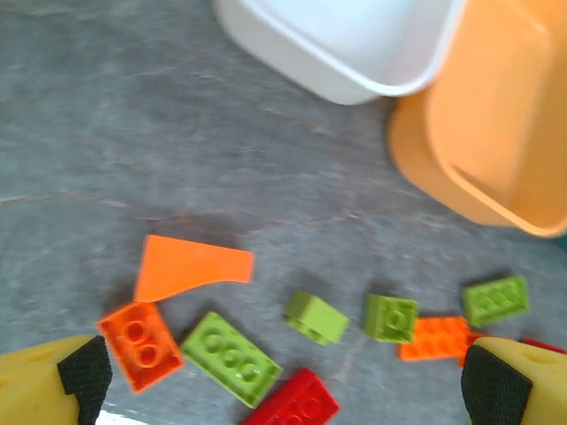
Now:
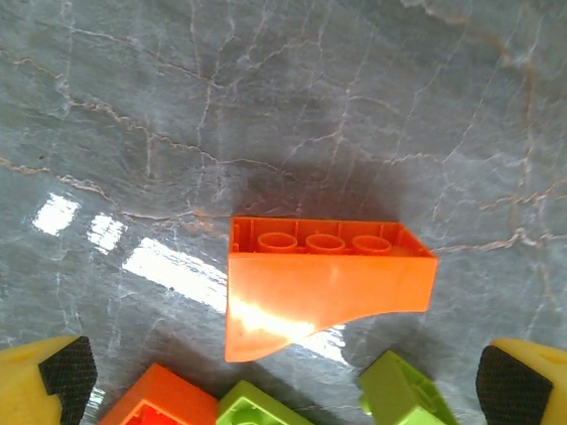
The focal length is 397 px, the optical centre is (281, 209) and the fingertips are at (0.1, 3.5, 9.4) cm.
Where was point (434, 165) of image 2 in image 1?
[295, 180]
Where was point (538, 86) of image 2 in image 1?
[331, 140]
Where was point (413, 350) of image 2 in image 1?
[310, 288]
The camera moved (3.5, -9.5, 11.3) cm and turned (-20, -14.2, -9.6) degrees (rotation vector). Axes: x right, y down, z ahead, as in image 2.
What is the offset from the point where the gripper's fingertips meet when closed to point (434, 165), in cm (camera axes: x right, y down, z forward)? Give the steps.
Match in image 1: (295, 180)
Lens distortion: small
Without the rotation = (295, 180) rotated by (20, 14.2, 9.6) degrees = (422, 38)
Parallax in y = 38 − 165 = -127 px
Pixels from centre = 38 − 209 = -171 px
Depth = (focal length × move down − pixels from centre × move ahead) / parallax = (397 × (-9.5) − (-171) × 11.3) / (-127) = (-3771.5 − (-1932.3)) / (-127) = -1839.2 / (-127) = 14.5 cm
Right of the camera = (x − centre x) × depth / focal length = (434 − 281) × 14.5 / 397 = 5.6 cm
Down from the camera = (y − centre y) × depth / focal length = (165 − 209) × 14.5 / 397 = -1.6 cm
From the fingertips = (right, down, depth) − fingertips = (5.6, -1.6, 14.5) − (0.1, 3.5, 9.4) = (5.5, -5.1, 5.1) cm
Between the fingers? no
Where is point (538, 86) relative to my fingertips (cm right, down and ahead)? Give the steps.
Match in image 1: (331, 140)
Lens distortion: small
Without the rotation = (331, 140) rotated by (20, 14.2, 9.6) degrees = (479, -9)
Parallax in y = -9 − 86 = -95 px
Pixels from centre = -9 − 209 = -218 px
Depth = (focal length × move down − pixels from centre × move ahead) / parallax = (397 × (-9.5) − (-218) × 11.3) / (-95) = (-3771.5 − (-2463.4)) / (-95) = -1308.1 / (-95) = 13.8 cm
Right of the camera = (x − centre x) × depth / focal length = (538 − 281) × 13.8 / 397 = 8.9 cm
Down from the camera = (y − centre y) × depth / focal length = (86 − 209) × 13.8 / 397 = -4.3 cm
From the fingertips = (right, down, depth) − fingertips = (8.9, -4.3, 13.8) − (0.1, 3.5, 9.4) = (8.8, -7.8, 4.4) cm
Between the fingers? no
